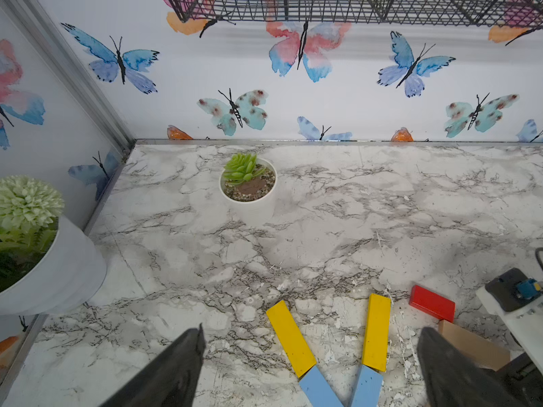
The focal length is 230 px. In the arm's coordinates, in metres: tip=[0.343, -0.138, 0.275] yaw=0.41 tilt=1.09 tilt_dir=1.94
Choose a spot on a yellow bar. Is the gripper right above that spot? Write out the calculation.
Yellow bar: at (296, 348)
Spot straight below the gripper: (291, 365)
Offset right in the image: about 0.006 m
Offset up in the image: about 0.018 m
Image right, in the arm's axes = (cos(yaw), sin(yaw)) = (cos(0.41), sin(0.41)) = (0.917, 0.399)
Image up, in the arm's axes = (-sin(yaw), cos(yaw)) = (-0.399, 0.917)
Move = offset right * image right + offset up * image up = 0.006 * (0.917, 0.399) + 0.018 * (-0.399, 0.917) = (-0.002, 0.019) m
New position = tip + move = (0.343, -0.138) + (-0.002, 0.019) = (0.341, -0.119) m
Distance to move = sqrt((-0.002)^2 + 0.019^2) = 0.019 m
Lined up (within 0.02 m)? 0.019 < 0.02, so yes
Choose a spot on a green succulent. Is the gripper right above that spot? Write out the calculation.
Green succulent: at (240, 167)
Spot straight below the gripper: (291, 365)
Offset right in the image: about -0.087 m
Offset up in the image: about 0.229 m
Image right, in the arm's axes = (cos(yaw), sin(yaw)) = (cos(0.41), sin(0.41)) = (0.917, 0.399)
Image up, in the arm's axes = (-sin(yaw), cos(yaw)) = (-0.399, 0.917)
Move = offset right * image right + offset up * image up = -0.087 * (0.917, 0.399) + 0.229 * (-0.399, 0.917) = (-0.171, 0.175) m
New position = tip + move = (0.343, -0.138) + (-0.171, 0.175) = (0.172, 0.037) m
Distance to move = sqrt((-0.171)^2 + 0.175^2) = 0.245 m
Lined up (within 0.02 m)? 0.245 >= 0.02, so no
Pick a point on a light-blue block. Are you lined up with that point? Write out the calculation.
Light-blue block: at (317, 389)
Spot straight below the gripper: (291, 365)
Offset right in the image: about 0.032 m
Offset up in the image: about -0.024 m
Image right, in the arm's axes = (cos(yaw), sin(yaw)) = (cos(0.41), sin(0.41)) = (0.917, 0.399)
Image up, in the arm's axes = (-sin(yaw), cos(yaw)) = (-0.399, 0.917)
Move = offset right * image right + offset up * image up = 0.032 * (0.917, 0.399) + (-0.024) * (-0.399, 0.917) = (0.039, -0.009) m
New position = tip + move = (0.343, -0.138) + (0.039, -0.009) = (0.382, -0.147) m
Distance to move = sqrt(0.039^2 + (-0.009)^2) = 0.040 m
Lined up (within 0.02 m)? 0.040 >= 0.02, so no
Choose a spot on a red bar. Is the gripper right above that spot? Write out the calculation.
Red bar: at (425, 300)
Spot straight below the gripper: (291, 365)
Offset right in the image: about 0.201 m
Offset up in the image: about 0.077 m
Image right, in the arm's axes = (cos(yaw), sin(yaw)) = (cos(0.41), sin(0.41)) = (0.917, 0.399)
Image up, in the arm's axes = (-sin(yaw), cos(yaw)) = (-0.399, 0.917)
Move = offset right * image right + offset up * image up = 0.201 * (0.917, 0.399) + 0.077 * (-0.399, 0.917) = (0.154, 0.151) m
New position = tip + move = (0.343, -0.138) + (0.154, 0.151) = (0.497, 0.013) m
Distance to move = sqrt(0.154^2 + 0.151^2) = 0.216 m
Lined up (within 0.02 m)? 0.216 >= 0.02, so no
